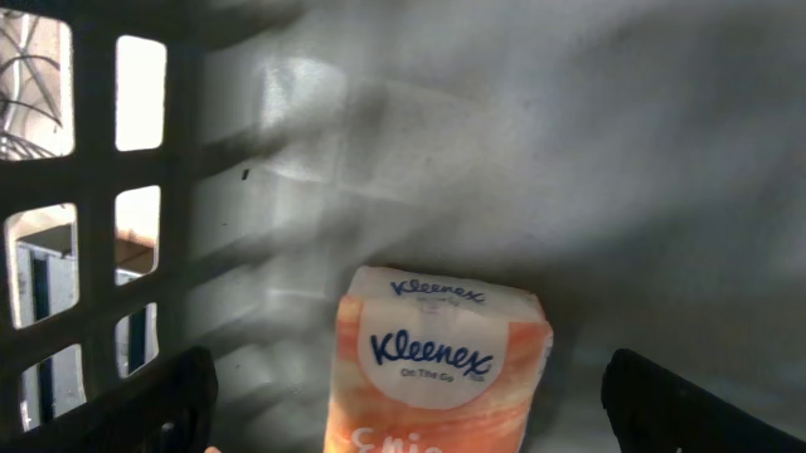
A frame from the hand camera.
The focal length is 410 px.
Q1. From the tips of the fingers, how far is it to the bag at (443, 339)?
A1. 0.012 metres

